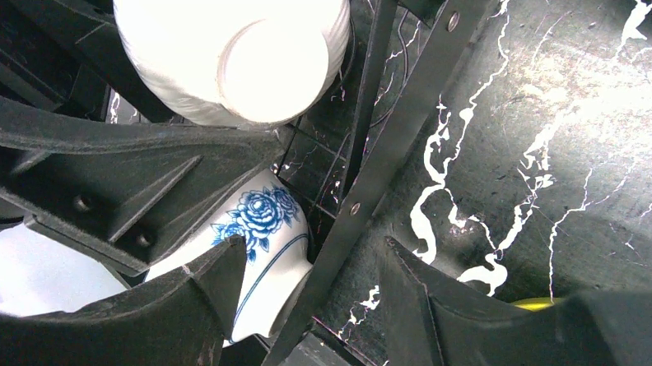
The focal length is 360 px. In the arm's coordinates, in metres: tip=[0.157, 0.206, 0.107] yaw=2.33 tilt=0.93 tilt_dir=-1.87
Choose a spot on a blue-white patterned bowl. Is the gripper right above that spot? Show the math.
Blue-white patterned bowl: at (260, 215)
Spot straight below the gripper: (394, 214)
Gap right in the picture ≈ -0.041 m
Gap up in the picture ≈ 0.006 m
Picture right, in the arm's axes = (cos(yaw), sin(yaw)) = (cos(2.33), sin(2.33)) = (-0.688, 0.725)
Picture up, in the arm's axes = (-sin(yaw), cos(yaw)) = (-0.725, -0.688)
Move = gap right × picture right + gap up × picture up = -0.041 × (-0.688, 0.725) + 0.006 × (-0.725, -0.688) = (0.024, -0.034) m
Target = tip + move = (0.157, 0.206) + (0.024, -0.034) = (0.181, 0.172) m
Length of the move = √(0.024² + (-0.034)²) = 0.042 m
Lined up (within 0.02 m)? 0.042 ≥ 0.02, so no
